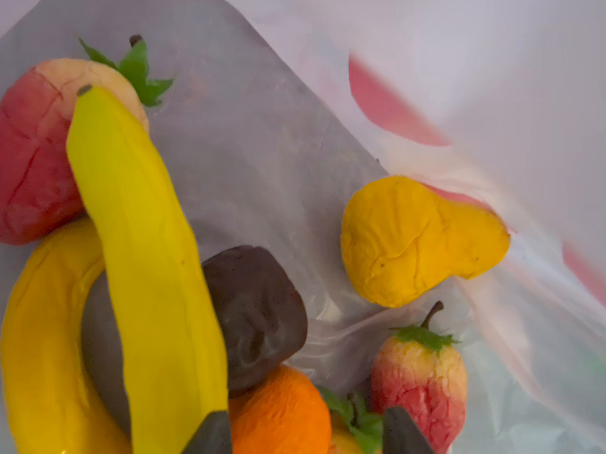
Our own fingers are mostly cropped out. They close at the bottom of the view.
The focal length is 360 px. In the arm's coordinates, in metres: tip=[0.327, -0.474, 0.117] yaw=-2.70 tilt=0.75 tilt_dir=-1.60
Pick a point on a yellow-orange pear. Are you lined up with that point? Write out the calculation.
Yellow-orange pear: at (412, 240)
Where the gripper would land if it went straight down: (244, 391)
Error right in the image ≈ 0.076 m
Error up in the image ≈ 0.058 m
Image right, in the arm's axes = (cos(yaw), sin(yaw)) = (cos(-2.70), sin(-2.70)) = (-0.904, -0.427)
Image up, in the arm's axes = (-sin(yaw), cos(yaw)) = (0.427, -0.904)
Move = error right × image right + error up × image up = 0.076 × (-0.904, -0.427) + 0.058 × (0.427, -0.904) = (-0.044, -0.085) m
New position = tip + move = (0.327, -0.474) + (-0.044, -0.085) = (0.283, -0.559) m
Distance to move = √((-0.044)² + (-0.085)²) = 0.096 m
Lined up (within 0.02 m)? 0.096 ≥ 0.02, so no
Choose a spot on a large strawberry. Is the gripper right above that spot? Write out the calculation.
Large strawberry: at (27, 163)
Where the gripper would land if it went straight down: (244, 391)
Error right in the image ≈ -0.079 m
Error up in the image ≈ 0.076 m
Image right, in the arm's axes = (cos(yaw), sin(yaw)) = (cos(-2.70), sin(-2.70)) = (-0.904, -0.427)
Image up, in the arm's axes = (-sin(yaw), cos(yaw)) = (0.427, -0.904)
Move = error right × image right + error up × image up = -0.079 × (-0.904, -0.427) + 0.076 × (0.427, -0.904) = (0.104, -0.035) m
New position = tip + move = (0.327, -0.474) + (0.104, -0.035) = (0.431, -0.509) m
Distance to move = √(0.104² + (-0.035)²) = 0.110 m
Lined up (within 0.02 m)? 0.110 ≥ 0.02, so no
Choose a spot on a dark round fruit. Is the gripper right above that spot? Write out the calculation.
Dark round fruit: at (253, 311)
Where the gripper would land if it went straight down: (244, 391)
Error right in the image ≈ 0.001 m
Error up in the image ≈ 0.028 m
Image right, in the arm's axes = (cos(yaw), sin(yaw)) = (cos(-2.70), sin(-2.70)) = (-0.904, -0.427)
Image up, in the arm's axes = (-sin(yaw), cos(yaw)) = (0.427, -0.904)
Move = error right × image right + error up × image up = 0.001 × (-0.904, -0.427) + 0.028 × (0.427, -0.904) = (0.011, -0.026) m
New position = tip + move = (0.327, -0.474) + (0.011, -0.026) = (0.338, -0.500) m
Distance to move = √(0.011² + (-0.026)²) = 0.028 m
Lined up (within 0.02 m)? 0.028 ≥ 0.02, so no
